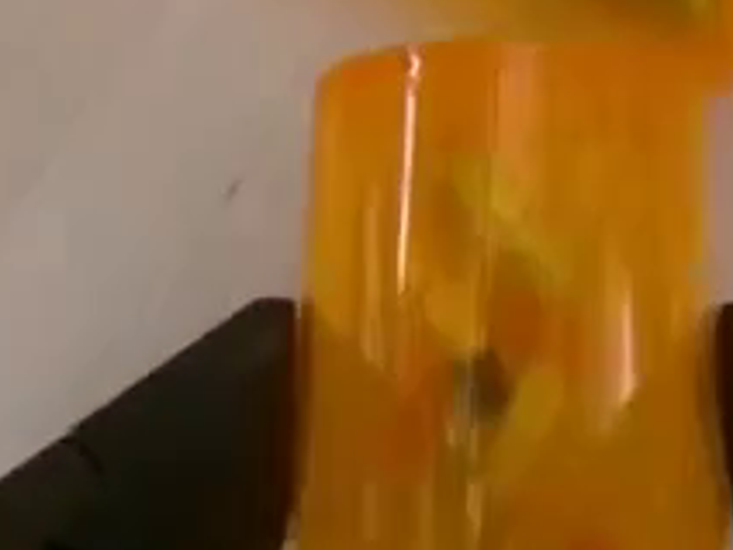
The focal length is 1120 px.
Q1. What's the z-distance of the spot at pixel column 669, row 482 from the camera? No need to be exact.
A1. 10 cm.

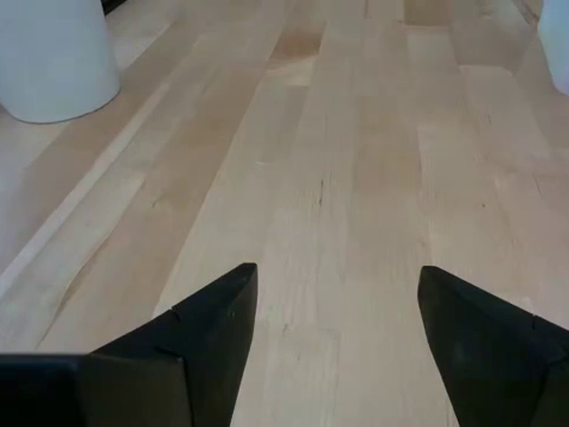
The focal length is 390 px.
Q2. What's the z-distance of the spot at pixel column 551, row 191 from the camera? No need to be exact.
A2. 24 cm.

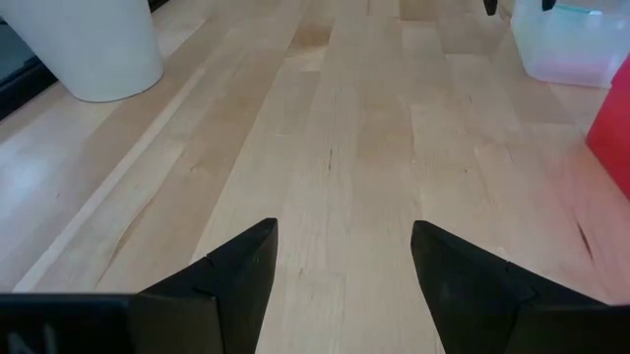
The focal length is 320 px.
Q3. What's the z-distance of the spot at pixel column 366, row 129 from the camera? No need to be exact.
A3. 28 cm.

